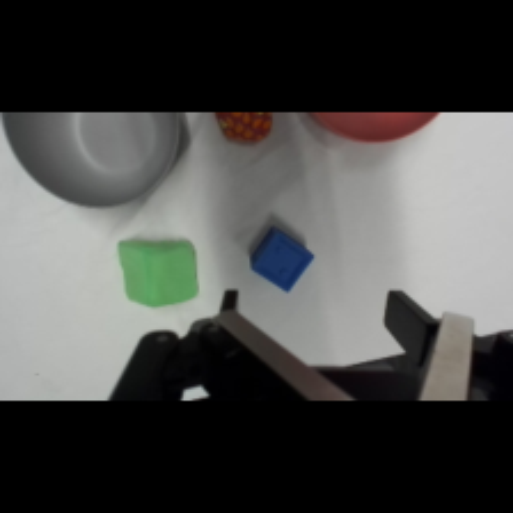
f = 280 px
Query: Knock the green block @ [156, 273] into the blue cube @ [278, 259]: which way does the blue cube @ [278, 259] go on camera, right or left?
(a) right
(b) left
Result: a
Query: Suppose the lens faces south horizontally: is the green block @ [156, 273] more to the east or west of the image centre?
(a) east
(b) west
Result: a
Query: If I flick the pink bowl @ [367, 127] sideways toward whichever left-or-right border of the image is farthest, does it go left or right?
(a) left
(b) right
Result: a
